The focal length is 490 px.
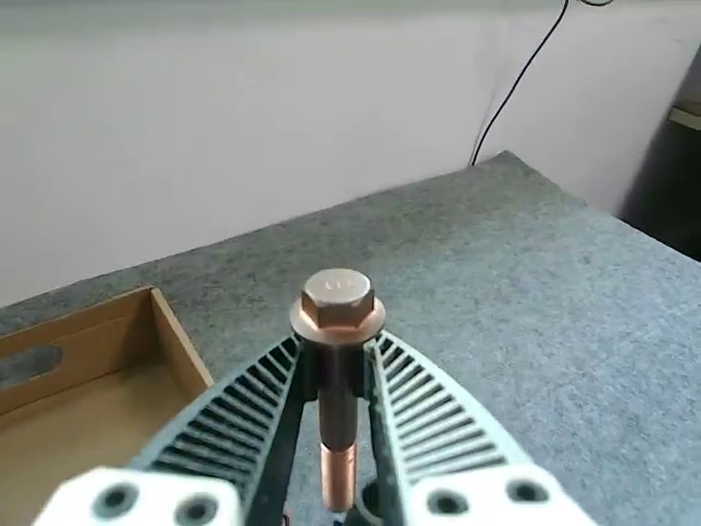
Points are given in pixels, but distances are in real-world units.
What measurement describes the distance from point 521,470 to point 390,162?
0.514 meters

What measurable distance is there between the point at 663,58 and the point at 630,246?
0.458m

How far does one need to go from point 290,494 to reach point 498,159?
0.552m

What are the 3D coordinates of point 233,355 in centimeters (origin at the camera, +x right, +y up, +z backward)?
(-8.9, -7.2, -38.1)

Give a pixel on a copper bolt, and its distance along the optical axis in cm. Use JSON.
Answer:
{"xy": [337, 384], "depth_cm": 11.4}

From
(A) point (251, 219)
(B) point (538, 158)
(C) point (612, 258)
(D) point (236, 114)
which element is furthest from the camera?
(B) point (538, 158)

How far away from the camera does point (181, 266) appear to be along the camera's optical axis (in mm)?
458

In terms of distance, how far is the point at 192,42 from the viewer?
0.363 metres

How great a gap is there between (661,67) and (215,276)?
32.27 inches

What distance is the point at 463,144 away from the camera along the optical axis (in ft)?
2.058

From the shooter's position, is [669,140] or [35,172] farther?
[669,140]

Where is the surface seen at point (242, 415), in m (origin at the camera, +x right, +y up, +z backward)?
(-0.021, -0.029, -0.095)

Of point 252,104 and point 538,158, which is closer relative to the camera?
point 252,104

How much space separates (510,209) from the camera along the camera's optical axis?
0.595 meters

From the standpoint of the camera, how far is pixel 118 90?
352 mm

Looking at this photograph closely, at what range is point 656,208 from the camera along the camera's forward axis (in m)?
1.181

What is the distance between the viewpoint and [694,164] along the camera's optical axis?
3.525ft

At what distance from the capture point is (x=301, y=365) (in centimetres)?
11.4
